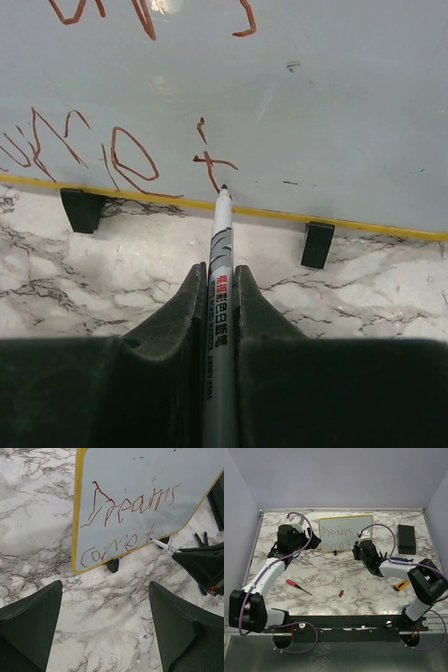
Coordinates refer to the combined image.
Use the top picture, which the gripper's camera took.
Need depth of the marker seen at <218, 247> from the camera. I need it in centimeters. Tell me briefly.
Looking through the camera, the marker seen at <218, 247> is about 14.9 centimeters away.
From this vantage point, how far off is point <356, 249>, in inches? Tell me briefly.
The range from the camera to point <356, 249> is 8.3 inches.
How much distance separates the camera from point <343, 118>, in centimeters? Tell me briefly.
From the lens, point <343, 118> is about 15.7 centimeters away.
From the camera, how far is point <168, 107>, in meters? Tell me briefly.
The z-distance from the camera to point <168, 107> is 0.167 meters.
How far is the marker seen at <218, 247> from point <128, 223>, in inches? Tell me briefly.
The Euclidean distance from the marker seen at <218, 247> to point <128, 223> measures 4.3 inches.
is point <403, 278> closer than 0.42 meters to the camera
yes
